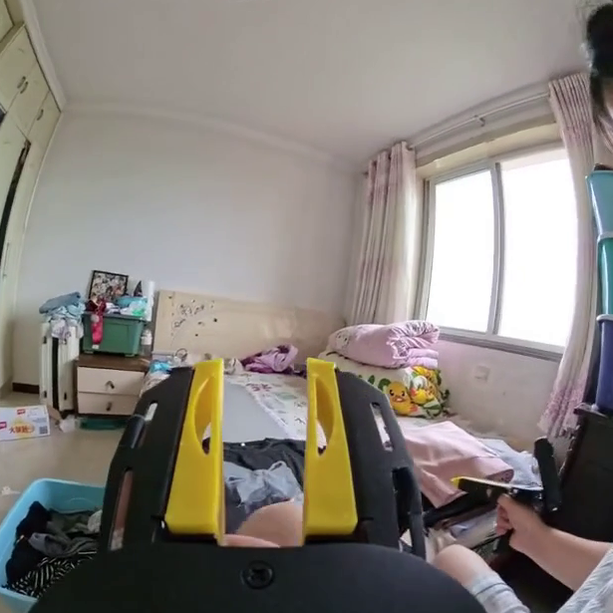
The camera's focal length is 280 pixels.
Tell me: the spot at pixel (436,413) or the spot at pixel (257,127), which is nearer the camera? The spot at pixel (436,413).
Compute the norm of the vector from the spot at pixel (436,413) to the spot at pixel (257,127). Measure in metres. 3.1 m.
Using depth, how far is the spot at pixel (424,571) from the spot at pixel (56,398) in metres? 2.4 m.
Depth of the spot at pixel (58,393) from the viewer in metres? 1.4 m.
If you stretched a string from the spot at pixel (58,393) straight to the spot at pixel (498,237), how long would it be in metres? 3.5 m.
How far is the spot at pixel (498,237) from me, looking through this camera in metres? 1.9 m.
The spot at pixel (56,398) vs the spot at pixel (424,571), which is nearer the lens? The spot at pixel (424,571).
